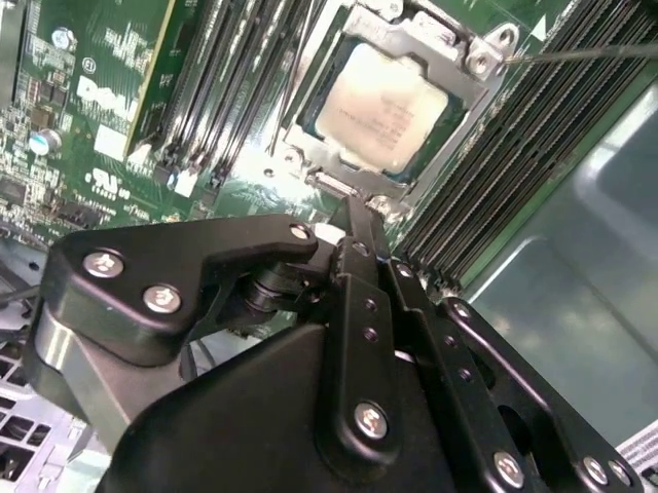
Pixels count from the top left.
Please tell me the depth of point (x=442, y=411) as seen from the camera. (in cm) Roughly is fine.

about 8 cm

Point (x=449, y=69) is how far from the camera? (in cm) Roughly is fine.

about 15 cm

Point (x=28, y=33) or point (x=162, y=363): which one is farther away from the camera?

point (x=28, y=33)

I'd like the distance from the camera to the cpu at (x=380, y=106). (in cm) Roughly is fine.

about 16 cm

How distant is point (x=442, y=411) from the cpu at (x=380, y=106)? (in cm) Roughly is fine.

about 12 cm

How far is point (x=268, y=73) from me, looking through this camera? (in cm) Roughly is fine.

about 16 cm

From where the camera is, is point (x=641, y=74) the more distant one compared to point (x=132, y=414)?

yes

